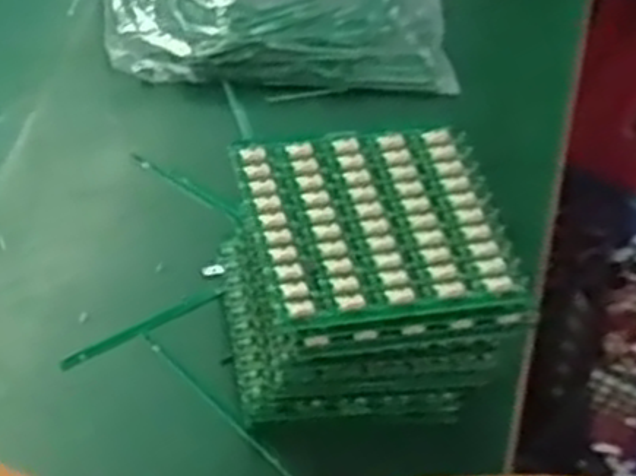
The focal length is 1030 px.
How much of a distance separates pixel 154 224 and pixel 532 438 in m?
0.461

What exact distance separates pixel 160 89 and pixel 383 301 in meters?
0.200

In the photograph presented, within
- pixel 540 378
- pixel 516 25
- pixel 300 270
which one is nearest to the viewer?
pixel 300 270

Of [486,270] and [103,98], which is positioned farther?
[103,98]

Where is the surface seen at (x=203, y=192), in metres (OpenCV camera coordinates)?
(-0.053, -0.021, 0.475)

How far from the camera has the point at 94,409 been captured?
0.409m

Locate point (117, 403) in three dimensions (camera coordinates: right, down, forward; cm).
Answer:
(-8.2, 6.8, 41.3)

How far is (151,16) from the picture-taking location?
50.9 cm

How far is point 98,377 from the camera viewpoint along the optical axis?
1.359 ft

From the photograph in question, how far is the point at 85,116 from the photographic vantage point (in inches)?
19.24

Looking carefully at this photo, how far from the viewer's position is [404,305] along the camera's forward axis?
14.19 inches

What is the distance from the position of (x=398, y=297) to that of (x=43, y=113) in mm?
216

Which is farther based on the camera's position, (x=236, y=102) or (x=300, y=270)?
(x=236, y=102)

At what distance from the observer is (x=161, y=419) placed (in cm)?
41.4

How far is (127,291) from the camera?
0.441 meters

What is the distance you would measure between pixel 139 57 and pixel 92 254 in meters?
0.113

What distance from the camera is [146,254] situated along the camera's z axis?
45.5 centimetres

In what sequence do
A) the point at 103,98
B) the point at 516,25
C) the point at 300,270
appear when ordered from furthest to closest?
1. the point at 516,25
2. the point at 103,98
3. the point at 300,270

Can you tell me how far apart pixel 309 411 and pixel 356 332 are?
5.6cm

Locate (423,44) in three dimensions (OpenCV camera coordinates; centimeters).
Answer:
(5.1, -9.8, 56.8)

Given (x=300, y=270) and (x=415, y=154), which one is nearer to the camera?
(x=300, y=270)

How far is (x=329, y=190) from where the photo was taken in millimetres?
389
